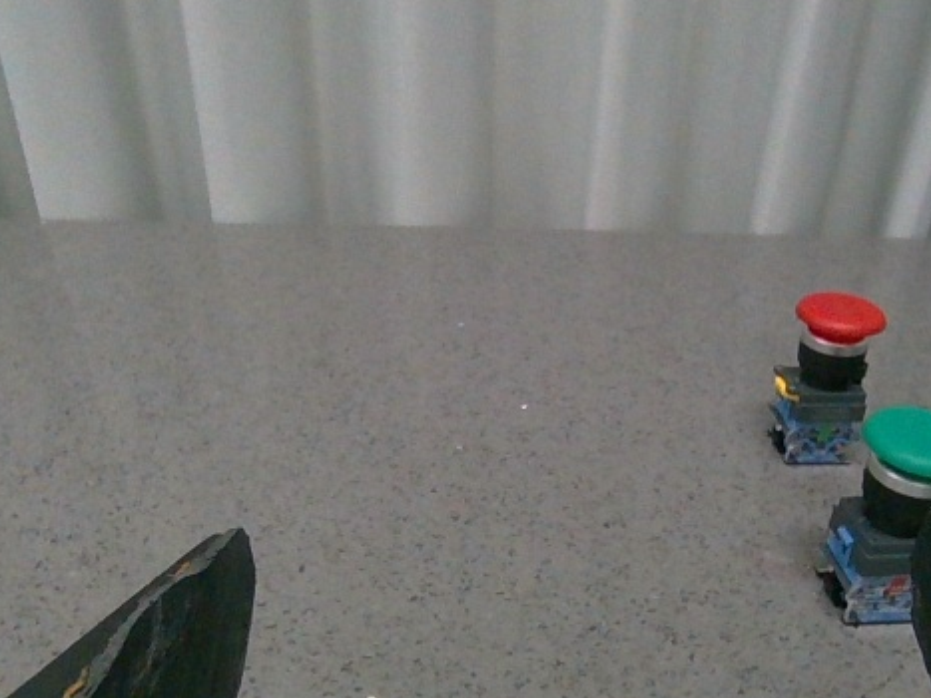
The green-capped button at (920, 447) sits 8.2 inches from the gripper's fingertips.
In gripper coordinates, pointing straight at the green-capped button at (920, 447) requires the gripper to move down.
